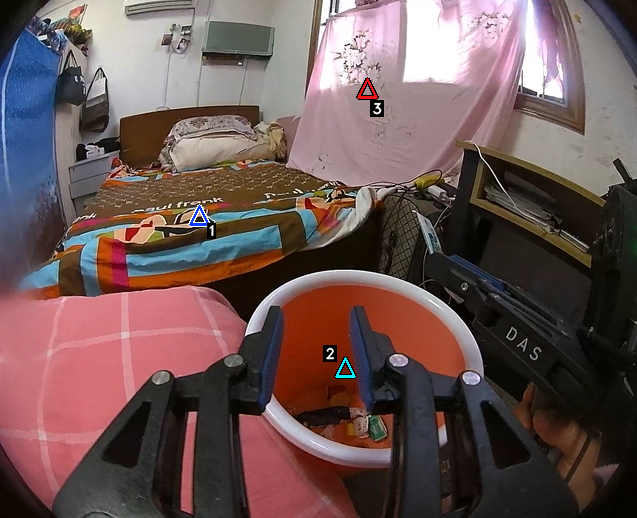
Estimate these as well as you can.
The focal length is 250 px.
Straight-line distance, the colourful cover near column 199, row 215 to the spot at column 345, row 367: 25 inches.
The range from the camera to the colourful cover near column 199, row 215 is 29 inches.
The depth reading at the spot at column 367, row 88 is 43 inches.
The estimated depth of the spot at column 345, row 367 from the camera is 17 inches.
